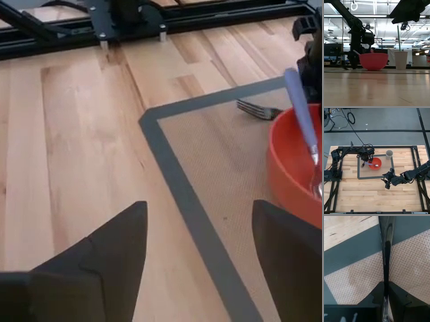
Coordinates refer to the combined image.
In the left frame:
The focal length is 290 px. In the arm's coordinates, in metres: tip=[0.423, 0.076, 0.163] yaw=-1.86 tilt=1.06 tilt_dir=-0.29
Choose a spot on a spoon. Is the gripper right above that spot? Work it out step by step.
Spoon: at (305, 121)
Where the gripper would land: (189, 320)
Offset right in the picture ~ 0.118 m
Offset up in the picture ~ 0.164 m
Picture right, in the arm's axes = (cos(yaw), sin(yaw)) = (cos(-1.86), sin(-1.86)) = (-0.285, -0.958)
Picture up, in the arm's axes = (-sin(yaw), cos(yaw)) = (0.958, -0.285)
Move = offset right * picture right + offset up * picture up = 0.118 * (-0.285, -0.958) + 0.164 * (0.958, -0.285) = (0.123, -0.160) m
New position = tip + move = (0.423, 0.076) + (0.123, -0.160) = (0.546, -0.084) m
Length of the move = sqrt(0.123**2 + (-0.160)**2) = 0.202 m
Lined up (within 0.02 m)? 0.202 >= 0.02, so no
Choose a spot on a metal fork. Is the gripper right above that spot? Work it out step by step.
Metal fork: at (255, 109)
Where the gripper would land: (189, 320)
Offset right in the picture ~ 0.099 m
Offset up in the picture ~ 0.265 m
Picture right, in the arm's axes = (cos(yaw), sin(yaw)) = (cos(-1.86), sin(-1.86)) = (-0.285, -0.958)
Picture up, in the arm's axes = (-sin(yaw), cos(yaw)) = (0.958, -0.285)
Move = offset right * picture right + offset up * picture up = 0.099 * (-0.285, -0.958) + 0.265 * (0.958, -0.285) = (0.226, -0.170) m
New position = tip + move = (0.423, 0.076) + (0.226, -0.170) = (0.649, -0.094) m
Length of the move = sqrt(0.226**2 + (-0.170)**2) = 0.283 m
Lined up (within 0.02 m)? 0.283 >= 0.02, so no
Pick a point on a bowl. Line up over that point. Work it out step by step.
Bowl: at (312, 210)
Where the gripper would land: (189, 320)
Offset right in the picture ~ 0.103 m
Offset up in the picture ~ 0.069 m
Picture right, in the arm's axes = (cos(yaw), sin(yaw)) = (cos(-1.86), sin(-1.86)) = (-0.285, -0.958)
Picture up, in the arm's axes = (-sin(yaw), cos(yaw)) = (0.958, -0.285)
Move = offset right * picture right + offset up * picture up = 0.103 * (-0.285, -0.958) + 0.069 * (0.958, -0.285) = (0.037, -0.118) m
New position = tip + move = (0.423, 0.076) + (0.037, -0.118) = (0.460, -0.042) m
Length of the move = sqrt(0.037**2 + (-0.118)**2) = 0.124 m
Already lined up (within 0.02 m)? 0.124 >= 0.02, so no
